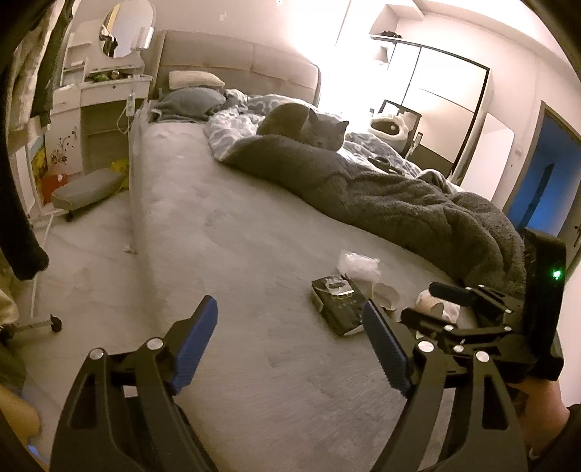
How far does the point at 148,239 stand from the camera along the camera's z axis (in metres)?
0.304

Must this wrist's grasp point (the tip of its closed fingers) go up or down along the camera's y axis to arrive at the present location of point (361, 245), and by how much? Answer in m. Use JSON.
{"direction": "up", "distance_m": 0.026}

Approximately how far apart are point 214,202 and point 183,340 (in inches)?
13.03

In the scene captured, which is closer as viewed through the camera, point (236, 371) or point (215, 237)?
point (236, 371)

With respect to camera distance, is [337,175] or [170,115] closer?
[337,175]

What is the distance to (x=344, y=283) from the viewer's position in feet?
0.834

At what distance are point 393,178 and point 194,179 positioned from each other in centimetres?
47.8

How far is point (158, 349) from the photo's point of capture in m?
0.067

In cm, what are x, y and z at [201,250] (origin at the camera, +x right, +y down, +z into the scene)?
(-11.6, 1.3, 28.1)

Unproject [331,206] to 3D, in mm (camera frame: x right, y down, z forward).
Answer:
(83, -66, 424)

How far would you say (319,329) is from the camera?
223mm

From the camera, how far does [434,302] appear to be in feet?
0.746

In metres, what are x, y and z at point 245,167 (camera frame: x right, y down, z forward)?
(-0.097, -0.164, 0.480)

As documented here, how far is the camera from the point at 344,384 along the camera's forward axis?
6.87 inches

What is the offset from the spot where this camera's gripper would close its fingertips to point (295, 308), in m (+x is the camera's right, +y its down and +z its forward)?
(0.008, 0.041, 0.109)

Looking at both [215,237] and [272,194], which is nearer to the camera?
[215,237]

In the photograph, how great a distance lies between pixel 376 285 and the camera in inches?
11.01

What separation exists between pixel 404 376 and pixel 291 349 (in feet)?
0.497

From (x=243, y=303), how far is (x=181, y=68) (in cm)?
161.8

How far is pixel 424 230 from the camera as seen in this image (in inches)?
14.59

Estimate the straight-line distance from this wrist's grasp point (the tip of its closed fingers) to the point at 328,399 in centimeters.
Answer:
11.7

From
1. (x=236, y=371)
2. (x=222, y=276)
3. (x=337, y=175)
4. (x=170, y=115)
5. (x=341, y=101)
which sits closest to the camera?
(x=236, y=371)

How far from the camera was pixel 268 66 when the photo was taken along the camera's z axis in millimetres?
1399

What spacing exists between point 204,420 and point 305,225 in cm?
32.4

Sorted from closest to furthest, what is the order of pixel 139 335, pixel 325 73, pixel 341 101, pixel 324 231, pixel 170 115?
pixel 324 231
pixel 139 335
pixel 170 115
pixel 325 73
pixel 341 101

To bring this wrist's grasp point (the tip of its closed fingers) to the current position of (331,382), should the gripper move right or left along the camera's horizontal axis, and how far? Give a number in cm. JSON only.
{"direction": "right", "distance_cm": 4.0}

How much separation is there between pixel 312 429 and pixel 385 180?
530 millimetres
